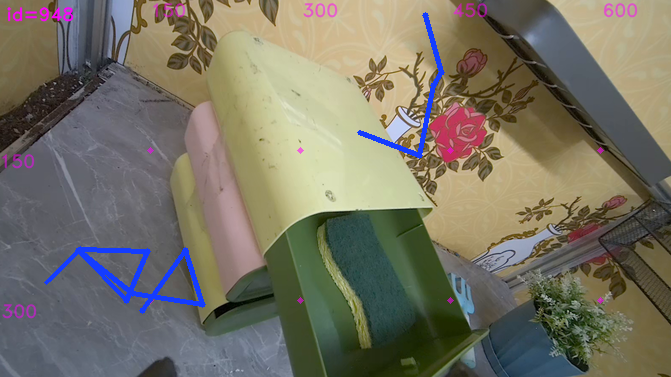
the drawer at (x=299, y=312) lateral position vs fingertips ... 3 millimeters left
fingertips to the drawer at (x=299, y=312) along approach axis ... 76 millimeters
